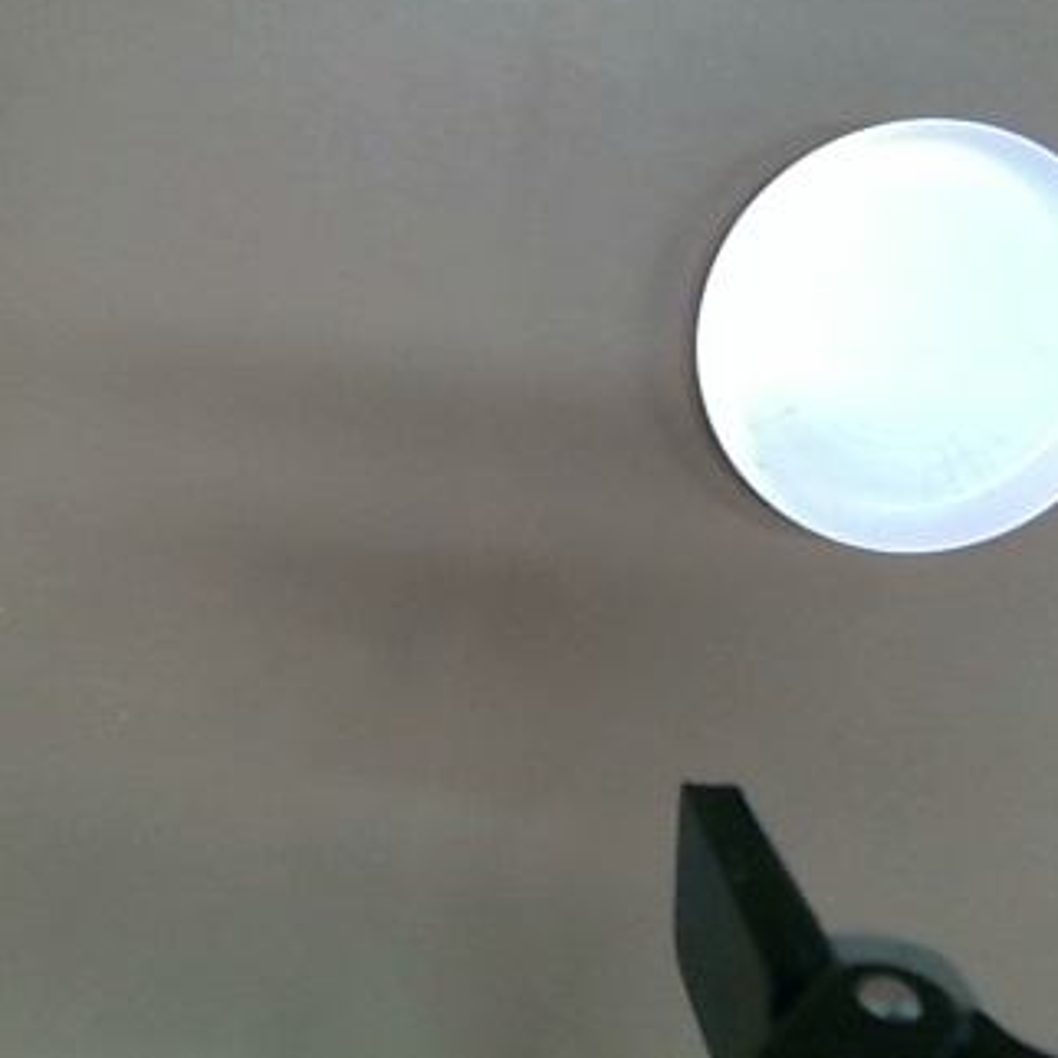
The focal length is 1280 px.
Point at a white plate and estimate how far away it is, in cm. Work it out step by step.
Pixel: (921, 320)
Endpoints: (921, 123), (921, 550)
Span in the image = 550 - 123 = 427 px
Physical span ≈ 18.5 cm
Depth = focal length * physical span / span in the image = 1280 * 18.5 / 427 = 55.5 cm
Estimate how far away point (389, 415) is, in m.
0.573
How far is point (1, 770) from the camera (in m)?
0.618
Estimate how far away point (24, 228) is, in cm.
57.1
